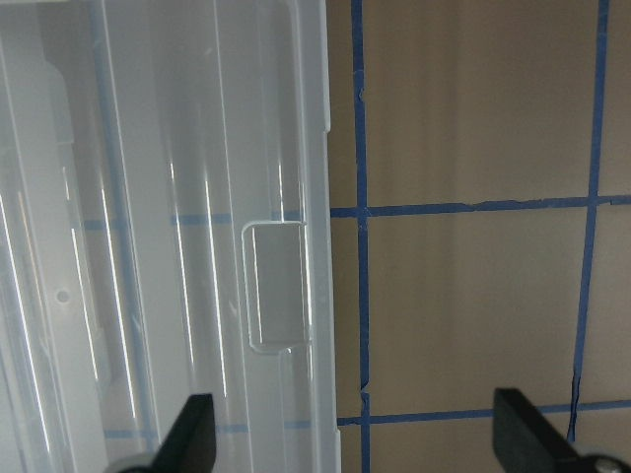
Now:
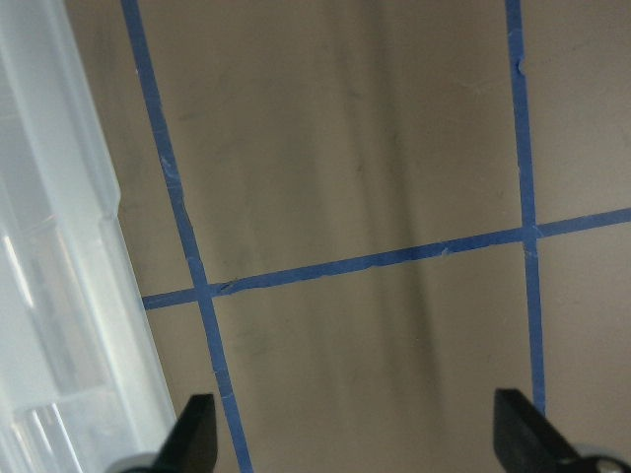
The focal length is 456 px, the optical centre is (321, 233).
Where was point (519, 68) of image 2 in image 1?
[359, 96]
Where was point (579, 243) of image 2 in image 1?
[397, 225]
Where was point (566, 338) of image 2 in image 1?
[386, 293]
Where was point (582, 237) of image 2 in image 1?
[399, 221]
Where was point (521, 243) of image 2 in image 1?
[355, 219]
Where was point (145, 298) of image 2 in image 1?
[85, 221]
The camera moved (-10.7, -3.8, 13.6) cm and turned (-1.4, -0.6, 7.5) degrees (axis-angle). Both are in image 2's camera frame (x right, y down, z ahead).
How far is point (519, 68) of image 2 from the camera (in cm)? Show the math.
In image 1: (359, 96)
Lens distortion: small
With the camera's turn undone = (359, 96) rotated by (1.4, 0.6, -7.5) degrees = (345, 80)
Parallax in x = 345 − 519 = -174 px
Pixels from centre = 345 − 321 = 24 px
Depth = (focal length × move right − pixels from centre × move ahead) ÷ parallax = (456 × (-10.7) − 24 × 13.6) ÷ (-174) = (-4879.2 − 326.4) ÷ (-174) = -5205.6 ÷ (-174) = 29.9 cm
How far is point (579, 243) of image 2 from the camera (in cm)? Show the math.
In image 1: (397, 225)
Lens distortion: small
With the camera's turn undone = (397, 225) rotated by (1.4, 0.6, -7.5) degrees = (400, 204)
Parallax in x = 400 − 579 = -179 px
Pixels from centre = 400 − 321 = 79 px
Depth = (focal length × move right − pixels from centre × move ahead) ÷ parallax = (456 × (-10.7) − 79 × 13.6) ÷ (-179) = (-4879.2 − 1074.4) ÷ (-179) = -5953.6 ÷ (-179) = 33.3 cm
